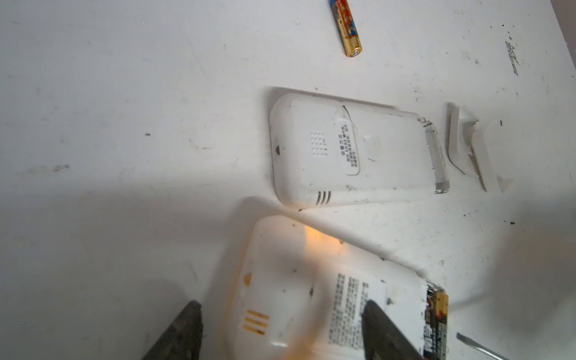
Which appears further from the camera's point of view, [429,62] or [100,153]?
[429,62]

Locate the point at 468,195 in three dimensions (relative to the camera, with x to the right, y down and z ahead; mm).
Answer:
(144, 11, 209)

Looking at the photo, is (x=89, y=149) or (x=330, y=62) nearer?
(x=89, y=149)

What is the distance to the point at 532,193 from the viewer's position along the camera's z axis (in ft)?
0.894

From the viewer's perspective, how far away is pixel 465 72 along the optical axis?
9.97 inches

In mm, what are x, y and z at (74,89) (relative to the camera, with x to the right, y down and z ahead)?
(-80, -32, 91)

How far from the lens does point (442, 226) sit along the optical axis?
18.4cm

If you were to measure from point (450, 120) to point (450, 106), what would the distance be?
15mm

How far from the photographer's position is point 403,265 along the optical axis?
0.520ft

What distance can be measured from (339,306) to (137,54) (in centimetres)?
13.2

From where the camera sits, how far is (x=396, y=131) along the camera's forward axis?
0.153 metres

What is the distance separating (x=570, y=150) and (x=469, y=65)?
0.242 m

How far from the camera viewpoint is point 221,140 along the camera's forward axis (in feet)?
0.377

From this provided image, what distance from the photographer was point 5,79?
0.081 metres

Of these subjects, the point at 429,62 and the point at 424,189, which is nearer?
the point at 424,189

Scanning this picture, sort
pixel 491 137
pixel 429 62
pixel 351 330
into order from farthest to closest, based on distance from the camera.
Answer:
1. pixel 491 137
2. pixel 429 62
3. pixel 351 330

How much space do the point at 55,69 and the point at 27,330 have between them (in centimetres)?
8.2

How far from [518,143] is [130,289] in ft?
1.214

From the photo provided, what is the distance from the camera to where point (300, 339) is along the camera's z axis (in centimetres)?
10.1

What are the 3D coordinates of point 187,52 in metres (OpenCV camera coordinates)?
(-0.047, -0.056, 0.114)

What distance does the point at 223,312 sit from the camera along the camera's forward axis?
105 millimetres

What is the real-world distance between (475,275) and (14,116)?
0.268 meters

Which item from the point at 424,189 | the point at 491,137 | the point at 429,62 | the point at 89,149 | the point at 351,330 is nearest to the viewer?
the point at 89,149
